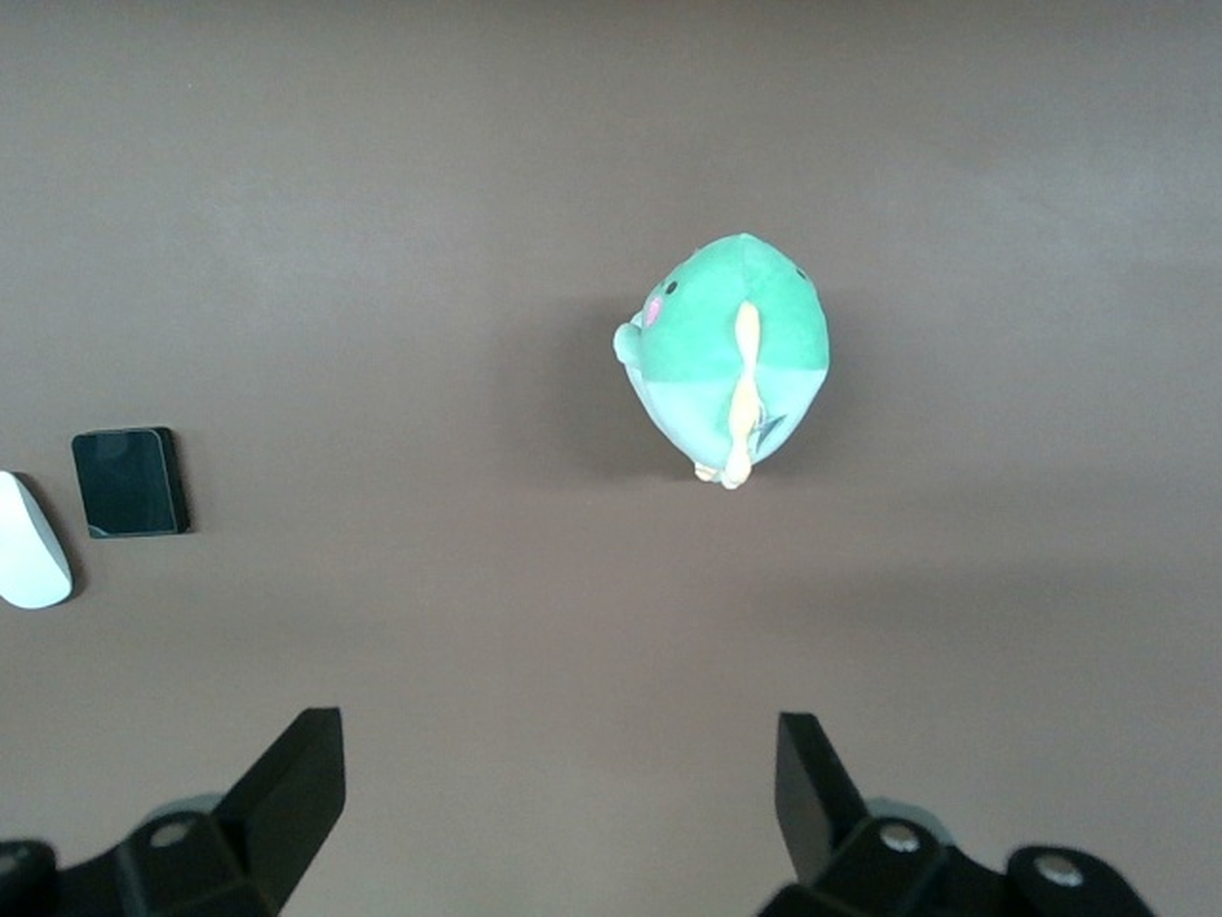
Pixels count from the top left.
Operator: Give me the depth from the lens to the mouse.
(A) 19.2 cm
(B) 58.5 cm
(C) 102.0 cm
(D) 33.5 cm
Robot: (B) 58.5 cm
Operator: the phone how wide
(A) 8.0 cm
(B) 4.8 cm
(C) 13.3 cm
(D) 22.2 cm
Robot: (A) 8.0 cm
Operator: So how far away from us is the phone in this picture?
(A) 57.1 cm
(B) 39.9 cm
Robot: (A) 57.1 cm
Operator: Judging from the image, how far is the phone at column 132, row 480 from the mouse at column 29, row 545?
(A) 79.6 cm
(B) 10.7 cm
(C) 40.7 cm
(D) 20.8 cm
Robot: (B) 10.7 cm
